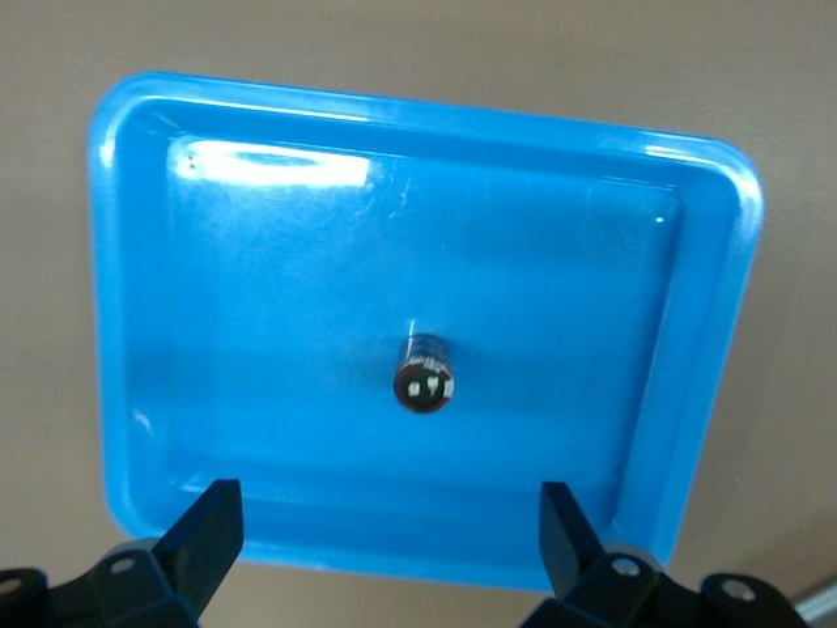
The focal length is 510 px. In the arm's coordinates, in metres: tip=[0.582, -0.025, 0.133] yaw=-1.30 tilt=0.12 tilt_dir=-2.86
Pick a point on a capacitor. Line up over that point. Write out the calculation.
Capacitor: at (425, 373)
Where the gripper would land: (401, 407)
Gap right in the picture ≈ 0.012 m
Gap up in the picture ≈ 0.017 m
Picture right, in the arm's axes = (cos(yaw), sin(yaw)) = (cos(-1.30), sin(-1.30)) = (0.267, -0.964)
Picture up, in the arm's axes = (-sin(yaw), cos(yaw)) = (0.964, 0.267)
Move = gap right × picture right + gap up × picture up = 0.012 × (0.267, -0.964) + 0.017 × (0.964, 0.267) = (0.020, -0.007) m
Target = tip + move = (0.582, -0.025) + (0.020, -0.007) = (0.602, -0.032) m
Distance to move = √(0.020² + (-0.007)²) = 0.021 m
Lined up before moving (within 0.02 m)? 0.021 ≥ 0.02, so no
